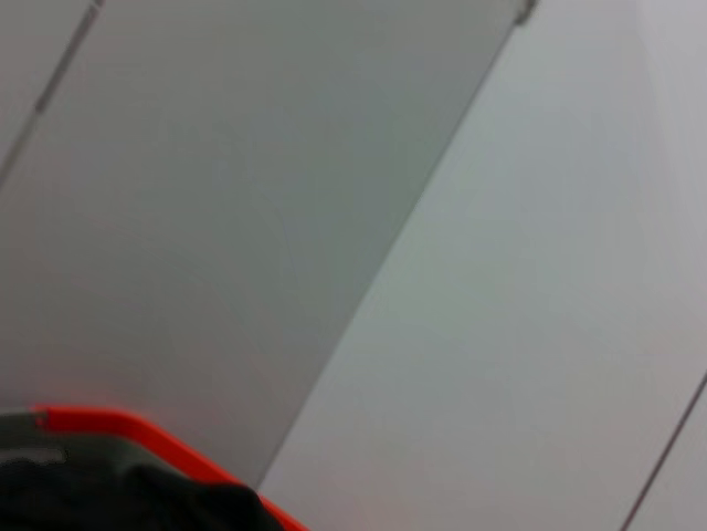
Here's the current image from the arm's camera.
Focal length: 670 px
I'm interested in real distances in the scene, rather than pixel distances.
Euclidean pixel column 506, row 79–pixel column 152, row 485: 0.533 meters
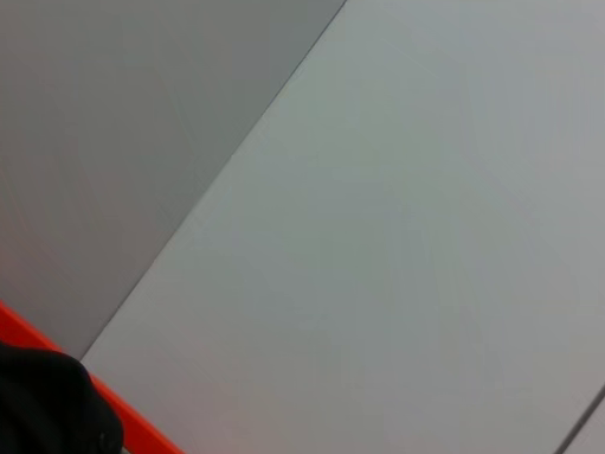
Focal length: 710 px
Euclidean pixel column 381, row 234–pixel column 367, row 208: 0.026 meters
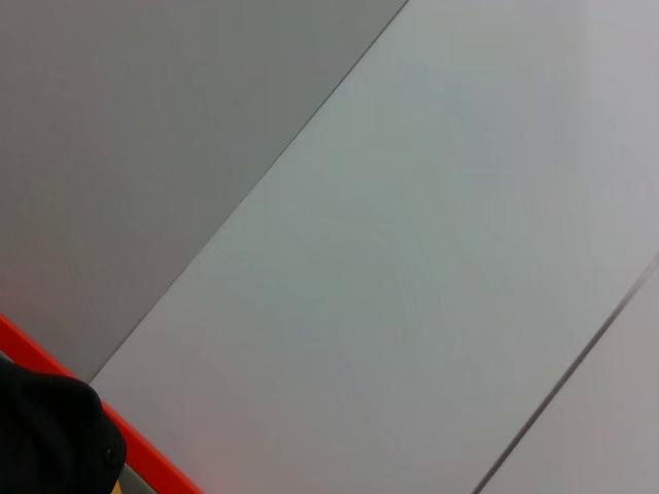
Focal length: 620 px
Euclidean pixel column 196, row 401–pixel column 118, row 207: 0.195 meters
